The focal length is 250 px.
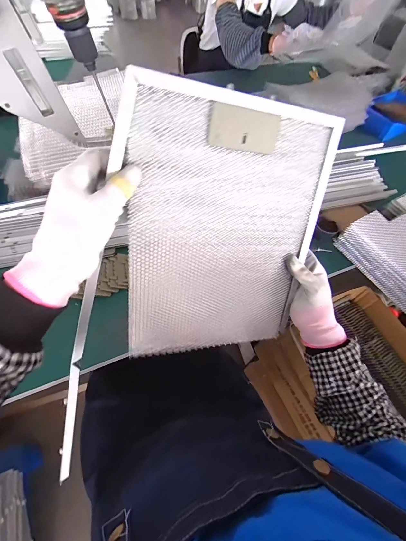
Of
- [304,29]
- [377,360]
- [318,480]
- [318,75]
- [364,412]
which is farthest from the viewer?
[318,75]

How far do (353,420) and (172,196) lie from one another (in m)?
0.416

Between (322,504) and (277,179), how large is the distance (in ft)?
1.093

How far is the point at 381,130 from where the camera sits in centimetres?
88.5

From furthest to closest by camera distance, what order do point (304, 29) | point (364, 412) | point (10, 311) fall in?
point (304, 29)
point (364, 412)
point (10, 311)

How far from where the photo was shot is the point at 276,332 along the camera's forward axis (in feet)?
1.457

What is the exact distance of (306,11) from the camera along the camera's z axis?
3.614 feet

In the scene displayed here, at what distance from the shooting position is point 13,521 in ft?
2.219

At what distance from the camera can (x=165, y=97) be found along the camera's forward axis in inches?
9.57

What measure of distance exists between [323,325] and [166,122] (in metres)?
0.352

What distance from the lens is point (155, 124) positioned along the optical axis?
25.1 centimetres

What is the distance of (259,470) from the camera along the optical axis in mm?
253

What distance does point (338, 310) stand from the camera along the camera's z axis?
0.785m

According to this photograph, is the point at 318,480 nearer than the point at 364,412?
Yes

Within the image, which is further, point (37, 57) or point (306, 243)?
point (306, 243)

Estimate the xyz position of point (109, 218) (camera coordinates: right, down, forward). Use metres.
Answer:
(-0.085, -0.048, 0.230)

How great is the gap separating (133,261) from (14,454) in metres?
1.024

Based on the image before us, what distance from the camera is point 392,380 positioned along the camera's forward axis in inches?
25.70

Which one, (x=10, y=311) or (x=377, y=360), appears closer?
(x=10, y=311)

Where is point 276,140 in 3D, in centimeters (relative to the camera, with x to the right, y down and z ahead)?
(8.9, -15.7, 30.4)

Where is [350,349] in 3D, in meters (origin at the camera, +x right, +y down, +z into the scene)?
(0.223, 0.120, 0.379)

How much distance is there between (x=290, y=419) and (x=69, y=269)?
35.80 inches

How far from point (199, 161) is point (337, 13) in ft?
4.383
